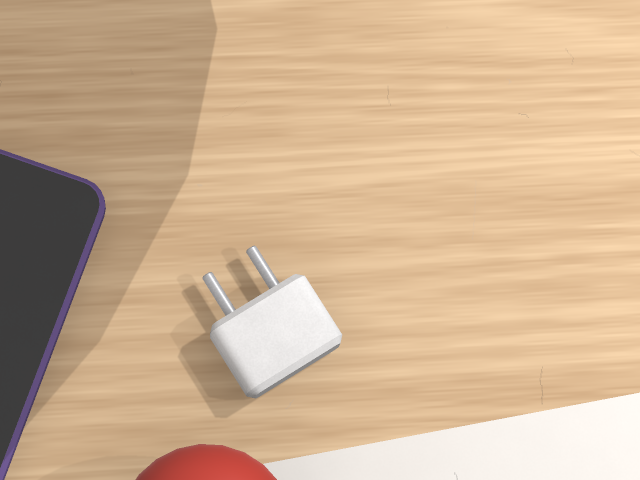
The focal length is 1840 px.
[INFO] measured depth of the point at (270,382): 26.2 inches
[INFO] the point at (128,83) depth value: 27.6 inches
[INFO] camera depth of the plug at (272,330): 26.3 inches
